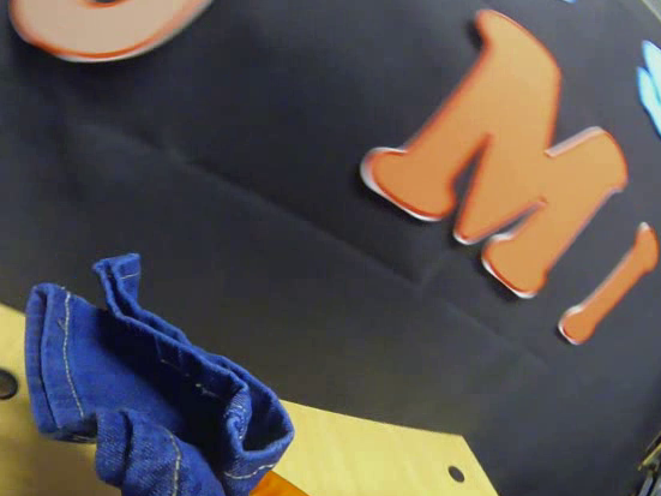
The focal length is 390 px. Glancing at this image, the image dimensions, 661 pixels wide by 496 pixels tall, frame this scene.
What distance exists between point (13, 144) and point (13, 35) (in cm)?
15.7

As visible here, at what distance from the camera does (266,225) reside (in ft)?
1.465

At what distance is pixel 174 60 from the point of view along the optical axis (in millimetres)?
322

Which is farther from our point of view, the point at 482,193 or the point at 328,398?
the point at 328,398

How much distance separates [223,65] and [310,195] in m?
0.188

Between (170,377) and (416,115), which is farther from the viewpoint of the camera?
(416,115)

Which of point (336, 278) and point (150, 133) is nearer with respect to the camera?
point (150, 133)

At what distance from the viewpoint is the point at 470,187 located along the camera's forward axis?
0.456 metres

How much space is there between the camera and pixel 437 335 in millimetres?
605

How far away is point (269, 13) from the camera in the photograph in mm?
316

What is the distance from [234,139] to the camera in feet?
1.257

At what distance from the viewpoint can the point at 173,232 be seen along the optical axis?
42.8 centimetres

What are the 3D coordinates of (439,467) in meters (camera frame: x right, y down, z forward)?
(0.280, 0.527, 0.705)

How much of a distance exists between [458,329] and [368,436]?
30.1 cm

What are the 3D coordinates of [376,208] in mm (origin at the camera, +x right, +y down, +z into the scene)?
(56, -54, 458)

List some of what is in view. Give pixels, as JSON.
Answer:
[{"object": "jeans", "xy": [146, 396]}]

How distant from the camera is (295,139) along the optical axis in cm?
39.6

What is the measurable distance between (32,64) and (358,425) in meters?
0.840
